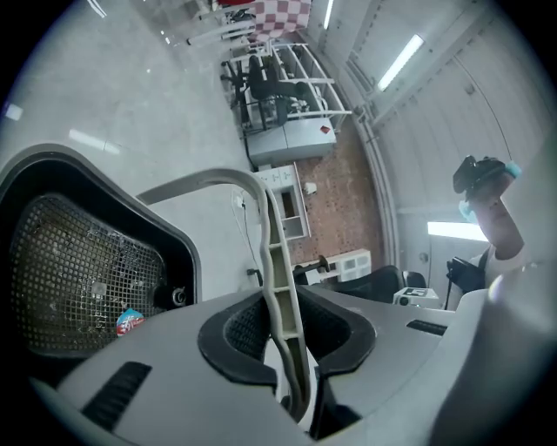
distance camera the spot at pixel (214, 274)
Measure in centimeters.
Depth: 60.9 centimeters.
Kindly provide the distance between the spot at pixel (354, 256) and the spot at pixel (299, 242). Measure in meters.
Approximately 1.112 meters.
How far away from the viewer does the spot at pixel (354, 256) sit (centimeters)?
It's 227.4 centimeters away.
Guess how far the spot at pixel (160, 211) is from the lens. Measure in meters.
Maybe 0.357 meters.
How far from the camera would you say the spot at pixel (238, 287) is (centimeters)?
Somewhere near 83.6 centimeters.
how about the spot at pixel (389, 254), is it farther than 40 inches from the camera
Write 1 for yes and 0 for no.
1
